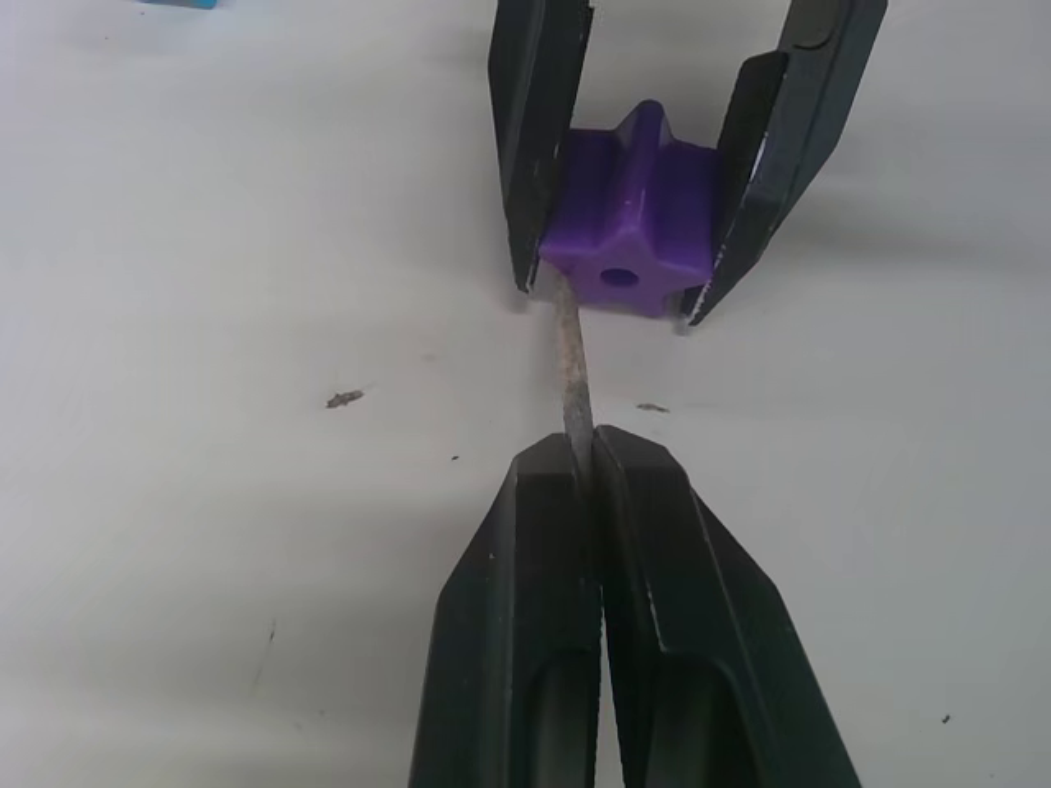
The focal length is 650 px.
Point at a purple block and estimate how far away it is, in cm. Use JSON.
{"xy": [629, 230], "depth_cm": 11.2}
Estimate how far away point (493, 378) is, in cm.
12.6
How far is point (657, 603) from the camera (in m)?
0.062
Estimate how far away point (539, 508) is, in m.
0.072
